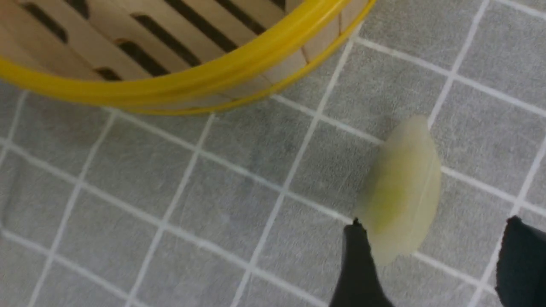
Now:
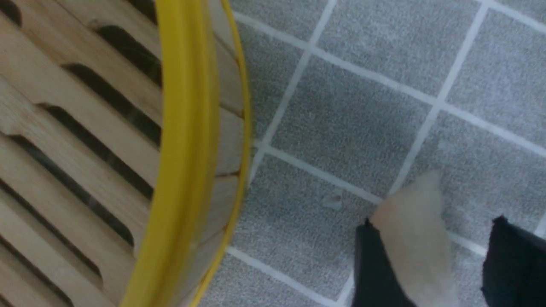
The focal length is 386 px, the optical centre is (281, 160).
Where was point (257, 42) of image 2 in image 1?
out of view
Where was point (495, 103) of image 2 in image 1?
out of view
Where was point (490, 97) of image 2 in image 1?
out of view
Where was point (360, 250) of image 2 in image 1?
on the gripper
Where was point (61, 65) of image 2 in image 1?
out of view
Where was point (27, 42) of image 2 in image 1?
out of view
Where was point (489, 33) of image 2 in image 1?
out of view
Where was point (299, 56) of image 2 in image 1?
out of view
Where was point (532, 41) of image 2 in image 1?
out of view
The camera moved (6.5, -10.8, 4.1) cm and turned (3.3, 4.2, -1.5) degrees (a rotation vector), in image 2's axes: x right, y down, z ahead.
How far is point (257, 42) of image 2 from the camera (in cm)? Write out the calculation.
In image 1: out of view, so can't triangulate
Depth ≈ 15.0 cm
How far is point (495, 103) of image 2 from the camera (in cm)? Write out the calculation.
In image 1: out of view, so can't triangulate
Depth ≈ 14.1 cm
